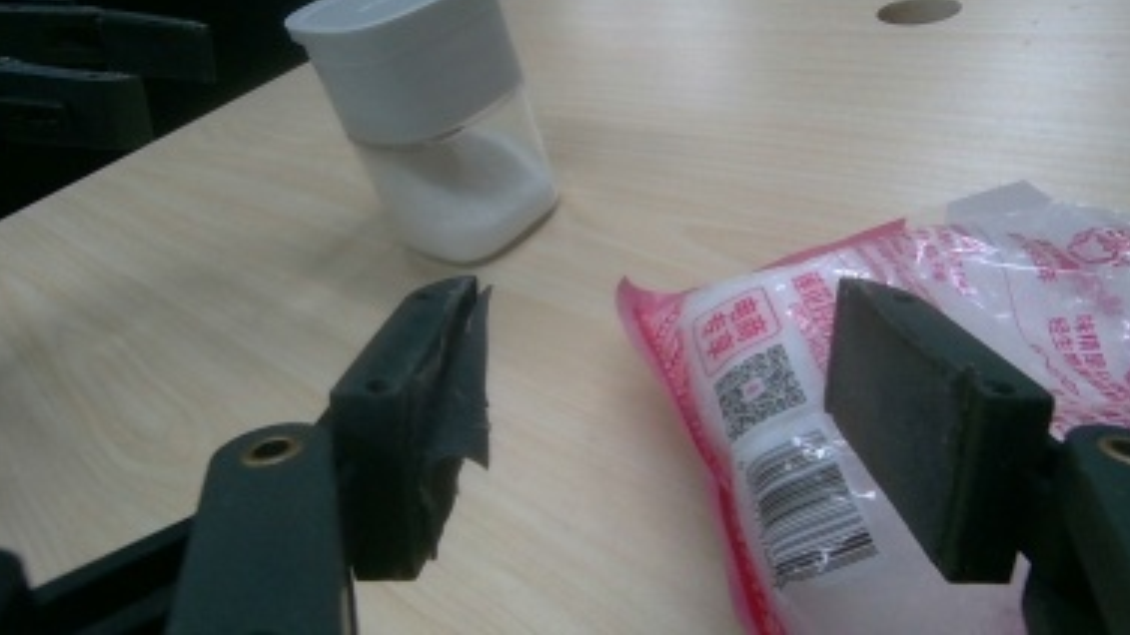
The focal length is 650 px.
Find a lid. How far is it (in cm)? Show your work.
Pixel: (403, 37)
Opposite edges: (324, 83), (500, 24)
Apparent span = √((500 - 324)² + (83 - 24)²) = 186 px
True span ≈ 7.6 cm
Distance from the camera = focal length × true span / apparent span = 650 × 7.6 / 186 = 26.6 cm
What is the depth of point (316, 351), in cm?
28.4
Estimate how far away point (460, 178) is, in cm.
28.5
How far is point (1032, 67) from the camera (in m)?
0.34
